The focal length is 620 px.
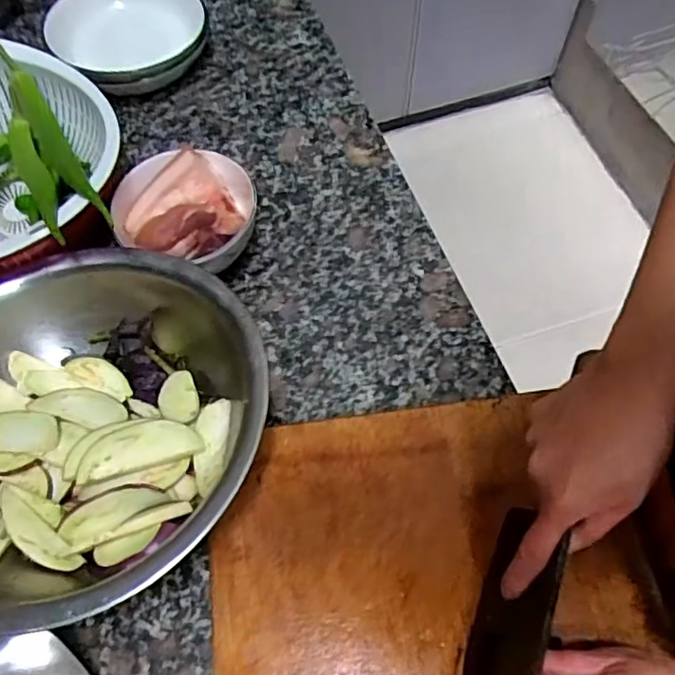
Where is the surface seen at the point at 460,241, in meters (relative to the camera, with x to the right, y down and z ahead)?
(0.402, -0.314, 2.032)

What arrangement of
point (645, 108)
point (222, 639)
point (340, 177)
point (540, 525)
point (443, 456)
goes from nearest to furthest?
point (540, 525) → point (222, 639) → point (443, 456) → point (340, 177) → point (645, 108)

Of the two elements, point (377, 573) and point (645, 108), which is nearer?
point (377, 573)

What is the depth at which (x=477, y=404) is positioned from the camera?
18.78 inches

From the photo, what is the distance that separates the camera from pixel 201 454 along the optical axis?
44.5 centimetres

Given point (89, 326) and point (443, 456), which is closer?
point (443, 456)

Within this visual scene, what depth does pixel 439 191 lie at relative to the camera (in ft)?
6.176

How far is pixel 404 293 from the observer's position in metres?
0.548

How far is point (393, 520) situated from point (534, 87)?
5.034 feet

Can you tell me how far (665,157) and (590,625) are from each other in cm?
132.9

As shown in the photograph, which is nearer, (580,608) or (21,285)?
(580,608)

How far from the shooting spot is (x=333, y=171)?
2.022 feet

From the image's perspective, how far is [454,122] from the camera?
1.686 metres

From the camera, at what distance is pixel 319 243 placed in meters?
0.577

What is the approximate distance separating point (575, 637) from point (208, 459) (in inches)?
10.72

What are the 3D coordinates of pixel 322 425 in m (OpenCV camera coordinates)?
(-0.012, 0.067, 0.470)

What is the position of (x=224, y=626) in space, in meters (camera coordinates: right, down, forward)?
(-0.075, 0.191, 0.405)

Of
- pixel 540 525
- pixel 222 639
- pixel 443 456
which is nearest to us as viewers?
pixel 540 525

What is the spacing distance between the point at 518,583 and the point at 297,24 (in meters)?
0.635

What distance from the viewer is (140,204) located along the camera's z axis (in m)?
0.524

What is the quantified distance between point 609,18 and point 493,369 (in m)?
1.291

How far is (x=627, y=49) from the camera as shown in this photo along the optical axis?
1.382m

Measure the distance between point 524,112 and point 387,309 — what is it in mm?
1359
